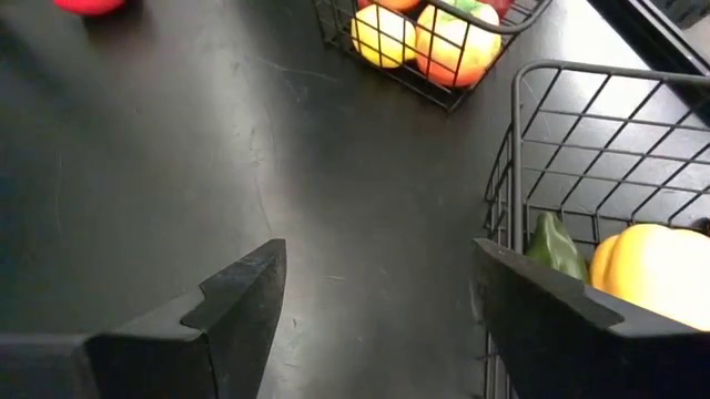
farther of the spot at pixel <685, 245> and the spot at pixel <446, 113> ... The spot at pixel <446, 113>.
camera depth of the spot at pixel <436, 67> ... 323 mm.
the spot at pixel <656, 215> depth from viewpoint ... 298 mm.
depth to the spot at pixel <413, 372> ... 256 mm.
the spot at pixel <658, 104>-the spot at pixel <71, 37> closer to camera ... The spot at pixel <658, 104>.
the spot at pixel <413, 372> distance from the spot at pixel <656, 215> ... 240 mm.
the spot at pixel <685, 245> ↔ the spot at pixel <658, 104> distance ... 191 mm.
